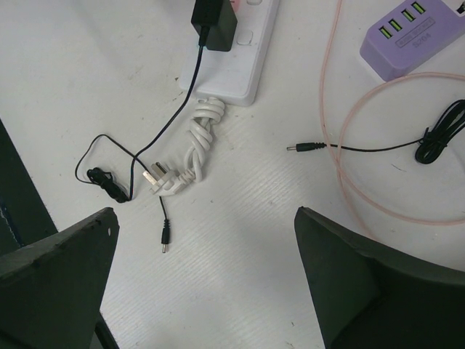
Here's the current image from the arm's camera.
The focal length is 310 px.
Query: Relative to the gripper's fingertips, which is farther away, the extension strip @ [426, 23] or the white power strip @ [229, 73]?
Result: The extension strip.
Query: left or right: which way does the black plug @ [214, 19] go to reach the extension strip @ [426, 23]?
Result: Right.
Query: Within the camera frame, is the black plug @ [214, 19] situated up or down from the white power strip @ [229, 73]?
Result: Up.
